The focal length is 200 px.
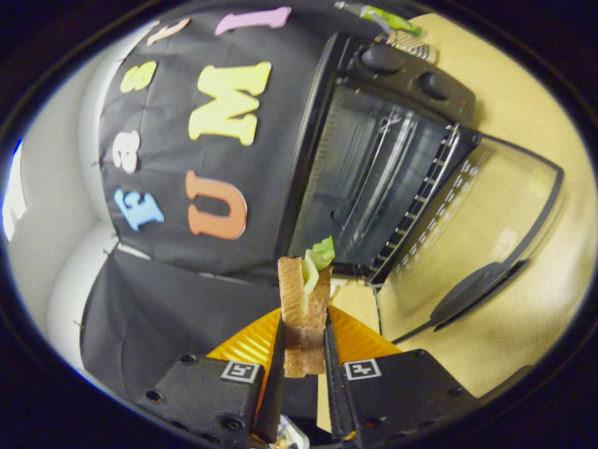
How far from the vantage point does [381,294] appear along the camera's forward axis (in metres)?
0.302

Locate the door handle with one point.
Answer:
[479, 289]

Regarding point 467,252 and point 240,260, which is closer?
point 467,252

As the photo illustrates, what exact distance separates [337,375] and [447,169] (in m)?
0.251

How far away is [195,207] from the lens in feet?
2.642

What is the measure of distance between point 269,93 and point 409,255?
619 mm

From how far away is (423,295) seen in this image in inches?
8.04

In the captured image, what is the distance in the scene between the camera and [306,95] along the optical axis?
47.8 cm

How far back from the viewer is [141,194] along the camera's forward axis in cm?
84.0

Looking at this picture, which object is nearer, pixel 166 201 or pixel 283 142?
pixel 283 142

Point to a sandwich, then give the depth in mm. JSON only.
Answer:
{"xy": [304, 293], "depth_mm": 122}

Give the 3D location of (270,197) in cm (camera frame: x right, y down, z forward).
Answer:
(-10.2, -10.7, 70.6)

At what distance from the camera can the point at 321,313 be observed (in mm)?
114

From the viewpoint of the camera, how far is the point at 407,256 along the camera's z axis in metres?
0.260

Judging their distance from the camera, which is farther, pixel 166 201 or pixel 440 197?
pixel 166 201

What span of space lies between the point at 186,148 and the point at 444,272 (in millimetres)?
876

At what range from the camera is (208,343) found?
0.699 meters

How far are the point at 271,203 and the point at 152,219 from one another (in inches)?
28.97

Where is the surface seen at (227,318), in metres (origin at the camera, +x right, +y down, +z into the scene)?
(-0.331, 0.488, 0.802)

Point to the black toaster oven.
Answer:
(374, 180)

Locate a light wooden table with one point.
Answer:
[529,81]
